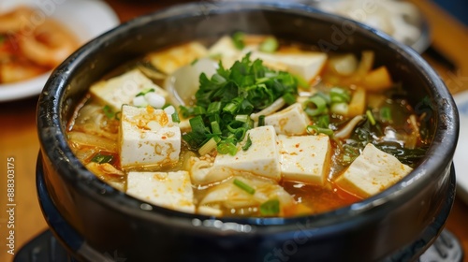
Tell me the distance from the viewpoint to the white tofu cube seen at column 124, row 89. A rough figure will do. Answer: 14 inches
